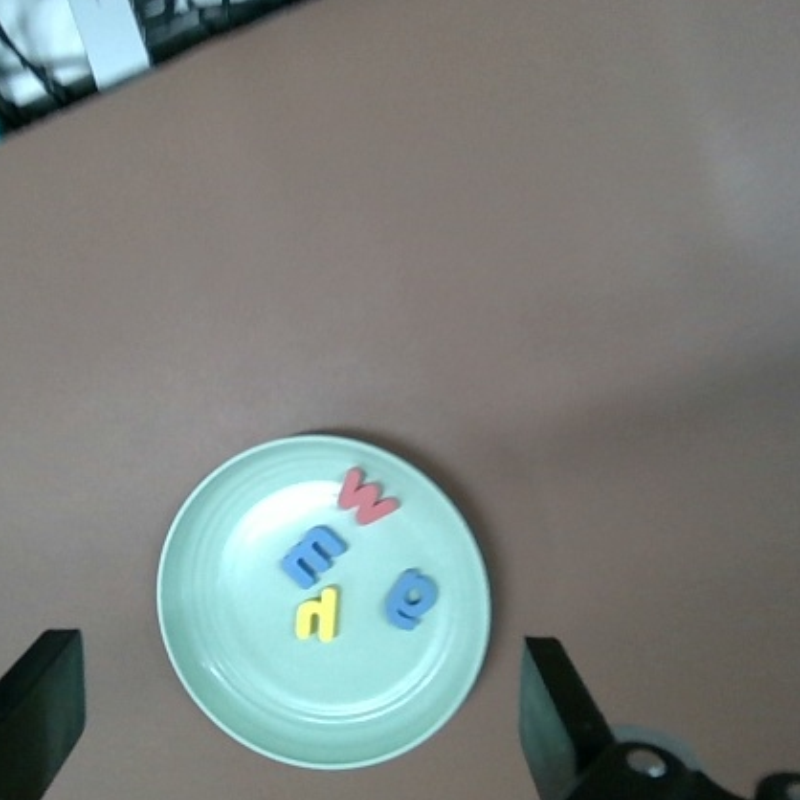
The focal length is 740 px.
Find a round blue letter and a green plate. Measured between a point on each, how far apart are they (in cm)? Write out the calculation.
Round blue letter: at (412, 596), depth ≈ 45.0 cm
Green plate: at (251, 674), depth ≈ 46.6 cm
Gap in the image plane ≈ 11.4 cm
Depth gap = 46.6 − 45.0 = 1.6 cm
Distance = √(gap in the image plane² + depth gap²) = √(11.4² + 1.6²) = 11.5 cm
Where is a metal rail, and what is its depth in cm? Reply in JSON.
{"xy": [100, 2], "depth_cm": 46.7}
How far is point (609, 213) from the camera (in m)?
0.429
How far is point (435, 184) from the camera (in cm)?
44.5
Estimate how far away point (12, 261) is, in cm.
49.3
